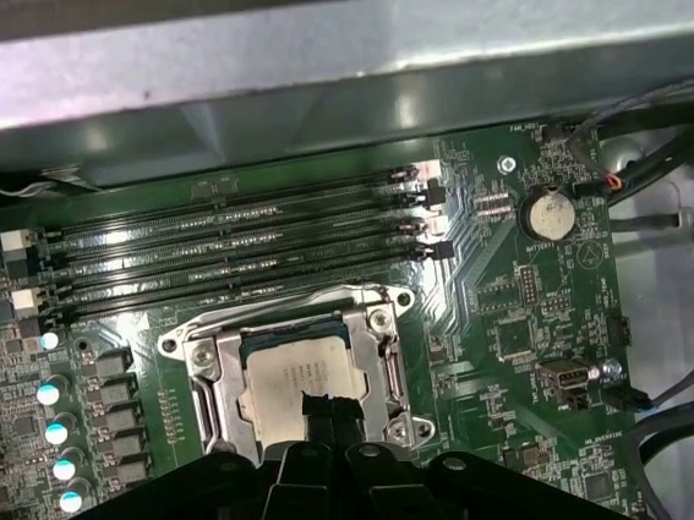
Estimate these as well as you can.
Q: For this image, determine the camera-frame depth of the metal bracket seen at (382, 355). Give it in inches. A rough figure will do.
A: around 8 inches
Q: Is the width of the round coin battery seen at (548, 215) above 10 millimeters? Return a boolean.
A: true
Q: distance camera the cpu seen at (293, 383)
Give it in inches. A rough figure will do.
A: around 7 inches
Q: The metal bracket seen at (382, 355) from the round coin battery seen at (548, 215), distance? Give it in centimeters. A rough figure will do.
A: around 9 centimeters
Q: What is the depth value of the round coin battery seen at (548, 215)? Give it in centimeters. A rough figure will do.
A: around 20 centimeters
